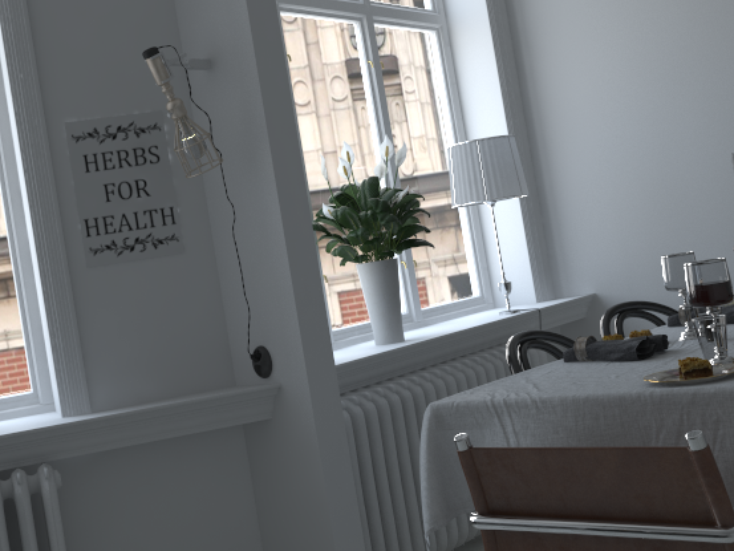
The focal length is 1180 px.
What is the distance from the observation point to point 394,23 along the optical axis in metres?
5.41

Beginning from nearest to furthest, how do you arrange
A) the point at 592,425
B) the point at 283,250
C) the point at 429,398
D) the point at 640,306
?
1. the point at 592,425
2. the point at 283,250
3. the point at 640,306
4. the point at 429,398

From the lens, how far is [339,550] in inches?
139

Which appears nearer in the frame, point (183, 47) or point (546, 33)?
point (183, 47)

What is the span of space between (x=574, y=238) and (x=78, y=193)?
2.88 meters

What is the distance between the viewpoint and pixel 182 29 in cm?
370

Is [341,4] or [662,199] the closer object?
[341,4]

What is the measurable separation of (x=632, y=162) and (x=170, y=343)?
282 centimetres

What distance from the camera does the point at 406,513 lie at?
13.6 feet

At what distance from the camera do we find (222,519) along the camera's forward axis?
3.70 metres

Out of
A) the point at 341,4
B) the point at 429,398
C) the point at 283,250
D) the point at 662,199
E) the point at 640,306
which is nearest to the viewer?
the point at 283,250

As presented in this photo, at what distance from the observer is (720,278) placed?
2.36m

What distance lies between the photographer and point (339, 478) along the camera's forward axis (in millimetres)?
3578

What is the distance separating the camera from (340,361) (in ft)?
13.3

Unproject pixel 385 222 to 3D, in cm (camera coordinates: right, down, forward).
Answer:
(7, -19, 432)

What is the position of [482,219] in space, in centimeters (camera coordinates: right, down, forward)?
(56, -27, 579)

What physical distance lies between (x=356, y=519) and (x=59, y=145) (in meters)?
1.47

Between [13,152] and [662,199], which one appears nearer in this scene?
[13,152]

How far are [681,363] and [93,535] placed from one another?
2.00 m

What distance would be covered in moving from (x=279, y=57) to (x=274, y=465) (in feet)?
4.13

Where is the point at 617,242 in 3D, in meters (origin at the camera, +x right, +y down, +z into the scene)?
(1.18, -0.16, 5.70)

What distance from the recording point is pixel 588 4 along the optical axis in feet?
18.6

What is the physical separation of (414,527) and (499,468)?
2140mm
